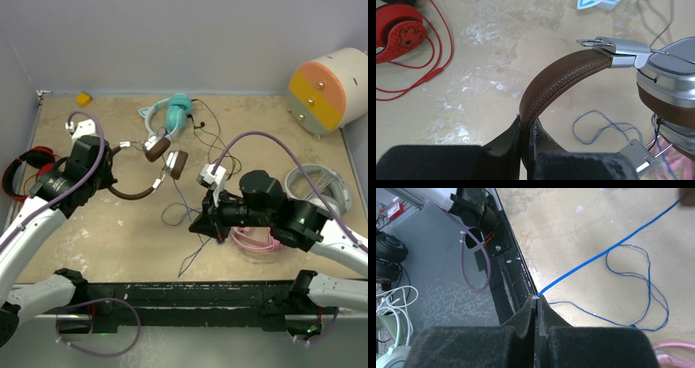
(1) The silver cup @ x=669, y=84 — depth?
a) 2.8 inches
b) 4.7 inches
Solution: b
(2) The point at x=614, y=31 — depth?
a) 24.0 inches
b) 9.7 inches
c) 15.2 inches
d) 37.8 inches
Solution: c
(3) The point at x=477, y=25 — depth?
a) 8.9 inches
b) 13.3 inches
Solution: b
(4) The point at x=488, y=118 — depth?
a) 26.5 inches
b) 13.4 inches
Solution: b
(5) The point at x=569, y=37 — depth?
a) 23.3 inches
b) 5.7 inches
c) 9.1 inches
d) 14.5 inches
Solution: d
